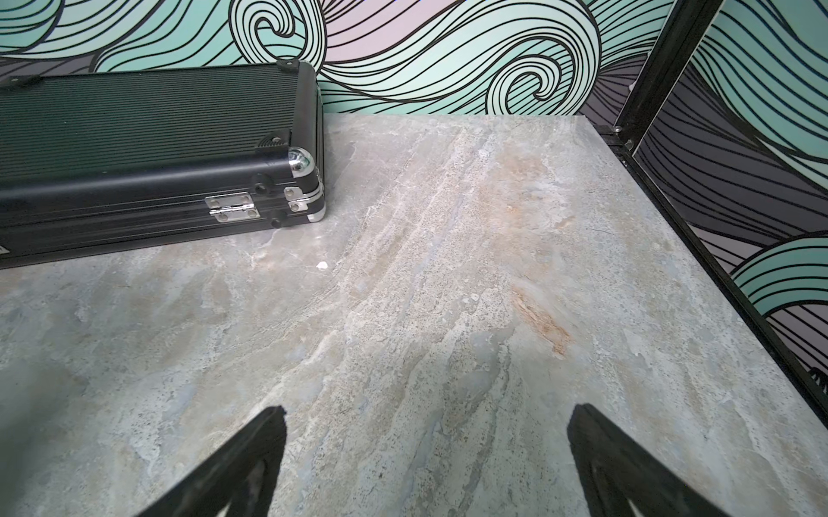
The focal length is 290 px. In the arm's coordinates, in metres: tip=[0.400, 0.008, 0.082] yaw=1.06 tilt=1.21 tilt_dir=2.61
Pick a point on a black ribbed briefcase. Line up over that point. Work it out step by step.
Black ribbed briefcase: at (148, 147)
Spot straight below the gripper: (415, 467)
Gap right in the picture ~ -0.210 m
Gap up in the picture ~ 0.176 m
Picture right, in the arm's axes = (cos(yaw), sin(yaw)) = (cos(1.06), sin(1.06)) = (0.489, 0.872)
Picture up, in the arm's axes = (-sin(yaw), cos(yaw)) = (-0.872, 0.489)
Move = gap right * picture right + gap up * picture up = -0.210 * (0.489, 0.872) + 0.176 * (-0.872, 0.489) = (-0.256, -0.097) m
Target = tip + move = (0.400, 0.008) + (-0.256, -0.097) = (0.144, -0.089) m
Distance to move = sqrt((-0.256)**2 + (-0.097)**2) = 0.274 m
Lined up already (within 0.02 m)? 0.274 >= 0.02, so no
